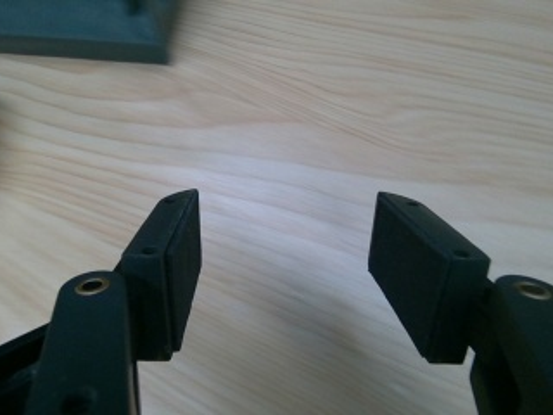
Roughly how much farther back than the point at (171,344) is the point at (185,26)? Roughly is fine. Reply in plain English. 0.13 m, approximately.
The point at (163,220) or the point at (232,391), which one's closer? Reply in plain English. The point at (163,220) is nearer.
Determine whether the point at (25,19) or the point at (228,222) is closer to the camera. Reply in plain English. The point at (228,222) is nearer.
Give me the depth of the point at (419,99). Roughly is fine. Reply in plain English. I'd say 0.18 m.
